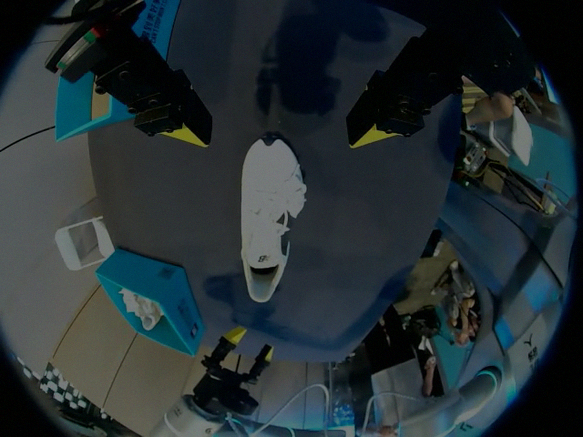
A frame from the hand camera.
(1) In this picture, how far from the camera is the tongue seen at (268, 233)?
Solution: Somewhere near 11.6 in.
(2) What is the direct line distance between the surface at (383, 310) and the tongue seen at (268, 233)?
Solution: Just about 20.3 in.
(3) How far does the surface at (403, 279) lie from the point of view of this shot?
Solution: That's 17.5 in.
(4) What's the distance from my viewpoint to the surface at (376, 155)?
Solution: Roughly 12.3 in from the viewpoint.
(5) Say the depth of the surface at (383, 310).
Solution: It's about 20.1 in away.
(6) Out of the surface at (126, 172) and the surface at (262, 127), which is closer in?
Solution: The surface at (262, 127), by the look of it.
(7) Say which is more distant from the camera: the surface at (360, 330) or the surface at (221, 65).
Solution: The farther one is the surface at (360, 330).
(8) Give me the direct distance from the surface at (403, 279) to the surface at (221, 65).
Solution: The distance is about 26.6 in.
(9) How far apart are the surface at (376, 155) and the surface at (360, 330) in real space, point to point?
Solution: My estimate is 24.4 in.
